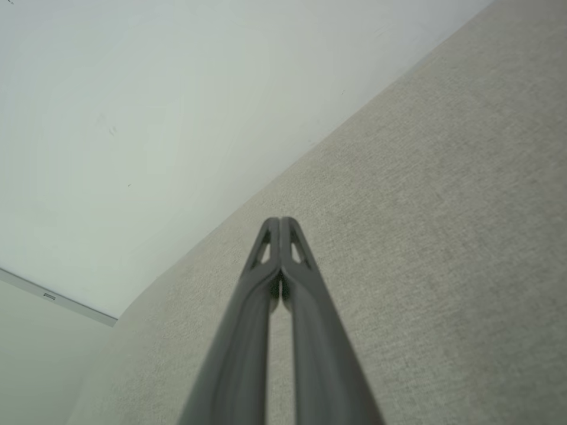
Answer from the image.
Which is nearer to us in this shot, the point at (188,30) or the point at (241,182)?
point at (188,30)

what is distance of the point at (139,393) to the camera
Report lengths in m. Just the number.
0.350

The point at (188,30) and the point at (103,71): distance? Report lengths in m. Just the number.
0.181

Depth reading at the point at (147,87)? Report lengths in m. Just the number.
0.530

